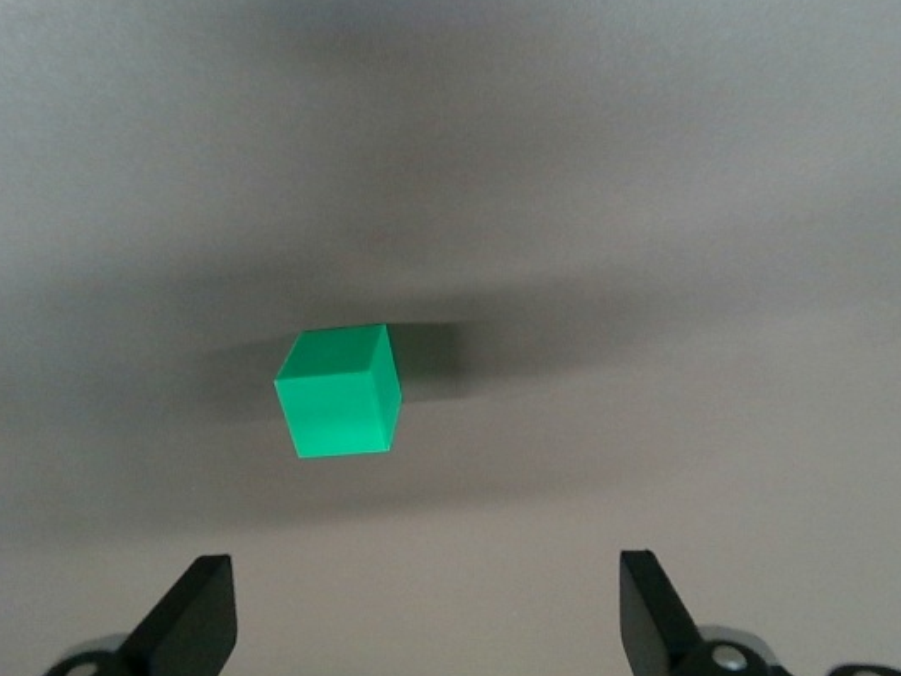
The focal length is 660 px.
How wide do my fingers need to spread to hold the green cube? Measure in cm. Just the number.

4.7

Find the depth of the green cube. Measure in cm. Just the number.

23.3

